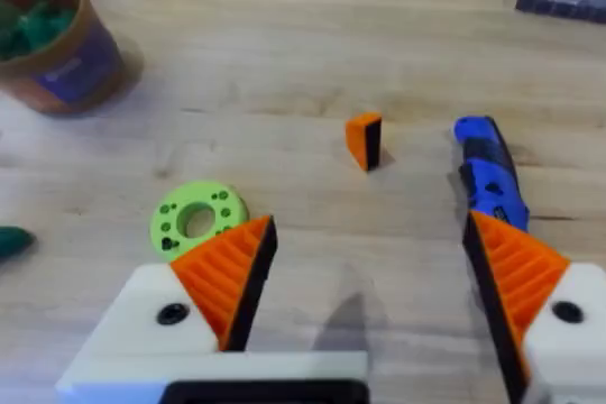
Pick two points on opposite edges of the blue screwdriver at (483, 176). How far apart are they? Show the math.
Actual size: about 5.0 cm
Opposite edges: (463, 183), (513, 167)
Size in pixels = sqrt((513 - 463)^2 + (183 - 167)^2) = 52 px
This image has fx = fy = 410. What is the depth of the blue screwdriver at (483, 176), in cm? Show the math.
Distance from the camera = focal length * actual size / size in pixels = 410 * 5.0 / 52 = 39.4 cm
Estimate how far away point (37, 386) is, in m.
0.357
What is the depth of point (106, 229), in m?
0.415
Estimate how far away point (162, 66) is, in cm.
50.2
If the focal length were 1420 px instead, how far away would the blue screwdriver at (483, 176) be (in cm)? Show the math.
Distance from the camera = focal length * actual size / size in pixels = 1420 * 5.0 / 52 = 136.5 cm
